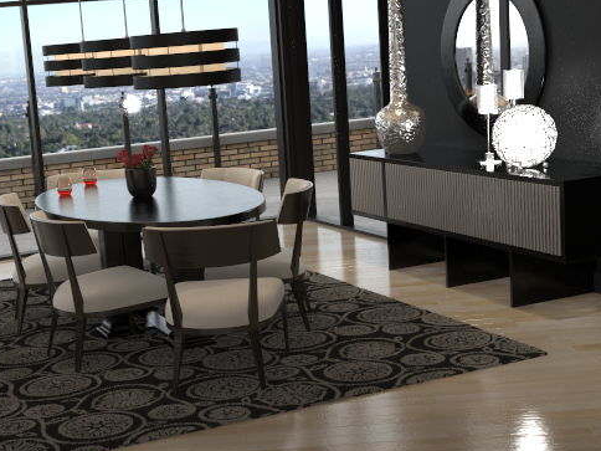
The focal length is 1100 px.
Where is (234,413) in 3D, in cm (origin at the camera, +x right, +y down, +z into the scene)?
(-29, 82, 480)

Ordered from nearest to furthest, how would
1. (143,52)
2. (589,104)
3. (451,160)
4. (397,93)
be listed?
(143,52)
(589,104)
(451,160)
(397,93)

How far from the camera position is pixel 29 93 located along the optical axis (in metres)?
8.70

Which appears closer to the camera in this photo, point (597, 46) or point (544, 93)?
point (597, 46)

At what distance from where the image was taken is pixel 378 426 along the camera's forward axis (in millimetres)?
4594

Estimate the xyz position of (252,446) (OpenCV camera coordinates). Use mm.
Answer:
(-195, 896, 4433)

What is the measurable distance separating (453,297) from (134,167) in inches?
81.2

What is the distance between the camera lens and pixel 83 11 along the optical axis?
882 centimetres

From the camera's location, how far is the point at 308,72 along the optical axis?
9.43 m

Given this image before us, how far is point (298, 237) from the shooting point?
596 cm

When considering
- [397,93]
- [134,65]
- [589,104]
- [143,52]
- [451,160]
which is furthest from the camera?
[397,93]

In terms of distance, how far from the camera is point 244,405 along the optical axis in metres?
4.88

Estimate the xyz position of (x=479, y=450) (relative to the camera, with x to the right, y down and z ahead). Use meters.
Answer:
(0.68, 0.86, 4.29)

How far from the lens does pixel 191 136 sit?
30.8 ft

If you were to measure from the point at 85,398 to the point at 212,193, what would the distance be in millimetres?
1608

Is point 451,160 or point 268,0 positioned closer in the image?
point 451,160

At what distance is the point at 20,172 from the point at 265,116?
2.22 meters

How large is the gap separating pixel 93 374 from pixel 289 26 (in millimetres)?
4854

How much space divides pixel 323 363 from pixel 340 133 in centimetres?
386

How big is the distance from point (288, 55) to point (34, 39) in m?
2.22

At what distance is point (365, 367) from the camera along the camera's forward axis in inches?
211

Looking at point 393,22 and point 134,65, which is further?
point 393,22

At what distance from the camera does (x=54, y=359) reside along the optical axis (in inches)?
226
